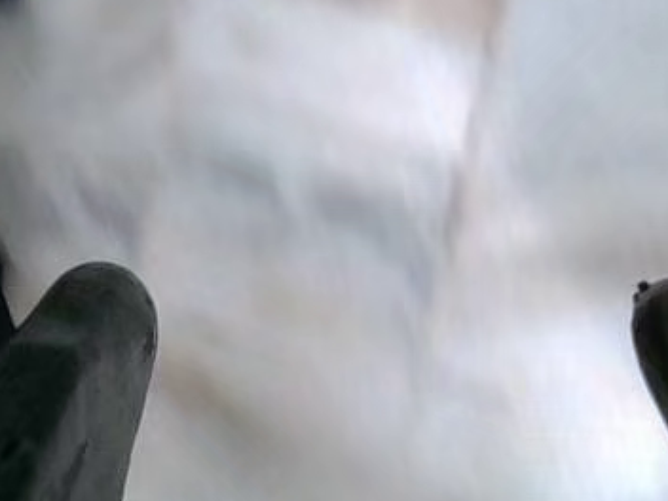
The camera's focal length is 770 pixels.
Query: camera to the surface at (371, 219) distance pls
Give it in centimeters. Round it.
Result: 70 cm
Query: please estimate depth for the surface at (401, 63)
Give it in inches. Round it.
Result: 28 in
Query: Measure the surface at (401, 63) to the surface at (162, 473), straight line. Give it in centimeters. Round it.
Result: 44 cm
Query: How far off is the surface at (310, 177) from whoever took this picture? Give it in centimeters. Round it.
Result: 72 cm
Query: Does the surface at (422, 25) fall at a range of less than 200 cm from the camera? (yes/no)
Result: yes
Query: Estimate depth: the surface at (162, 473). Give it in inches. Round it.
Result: 27 in
